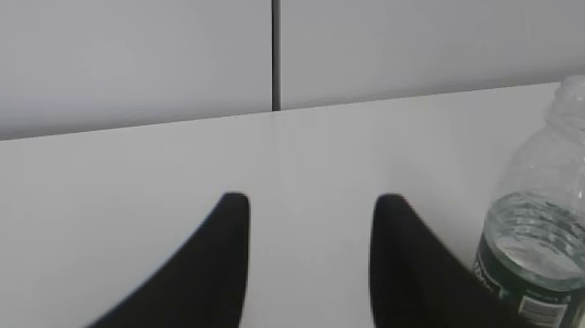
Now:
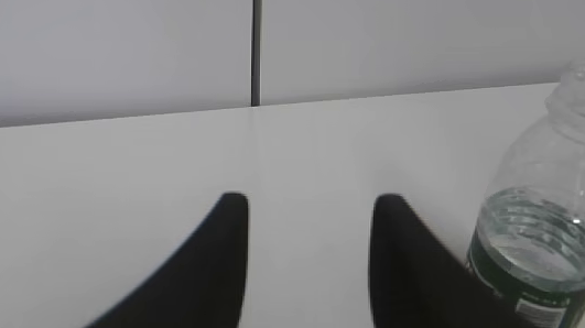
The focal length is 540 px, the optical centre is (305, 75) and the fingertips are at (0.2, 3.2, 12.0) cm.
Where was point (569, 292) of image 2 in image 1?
[569, 289]
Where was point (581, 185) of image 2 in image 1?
[579, 189]
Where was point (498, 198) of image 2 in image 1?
[504, 202]
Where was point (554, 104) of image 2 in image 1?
[552, 117]
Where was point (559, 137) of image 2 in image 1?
[557, 147]
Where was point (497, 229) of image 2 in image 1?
[502, 231]
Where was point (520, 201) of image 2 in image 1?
[526, 204]
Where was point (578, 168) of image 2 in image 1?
[577, 174]
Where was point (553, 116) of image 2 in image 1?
[551, 128]
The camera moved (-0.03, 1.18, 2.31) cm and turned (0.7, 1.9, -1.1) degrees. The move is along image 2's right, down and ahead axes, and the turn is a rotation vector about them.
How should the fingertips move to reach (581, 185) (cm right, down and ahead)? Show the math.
Match in image 1: (579, 189)
Lens distortion: small
With the camera's turn undone = (579, 189) rotated by (-0.7, -1.9, 1.1) degrees = (555, 199)
Shift in x = 555 - 581 = -26 px
Pixels from centre = 555 - 305 = 250 px
Depth = (focal length × move right - pixels from centre × move ahead) / shift = (540 × (-0.03) - 250 × 2.31) / (-26) = (-16.2 - 577.5) / (-26) = -593.7 / (-26) = 22.8 cm
Right of the camera ≈ 11.5 cm
Down from the camera ≈ 4.6 cm
Offset = (right, down, depth) - fingertips = (11.5, 4.6, 22.8) - (0.2, 3.2, 12.0) = (11.3, 1.4, 10.8) cm
Would the fingertips close on that exact spot? no
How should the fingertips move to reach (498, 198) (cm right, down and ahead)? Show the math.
Match in image 1: (504, 202)
Lens distortion: small
With the camera's turn undone = (504, 202) rotated by (-0.7, -1.9, 1.1) degrees = (482, 211)
Shift in x = 482 - 498 = -16 px
Pixels from centre = 482 - 305 = 177 px
Depth = (focal length × move right - pixels from centre × move ahead) / shift = (540 × (-0.03) - 177 × 2.31) / (-16) = (-16.2 - 408.87) / (-16) = -425.07 / (-16) = 26.6 cm
Right of the camera = (x - centre x) × depth / focal length = (498 - 305) × 26.6 / 540 = 9.5 cm
Down from the camera = (y - centre y) × depth / focal length = (198 - 75) × 26.6 / 540 = 6.1 cm
Offset = (right, down, depth) - fingertips = (9.5, 6.1, 26.6) - (0.2, 3.2, 12.0) = (9.3, 2.9, 14.6) cm
Would the fingertips close on that exact spot? no
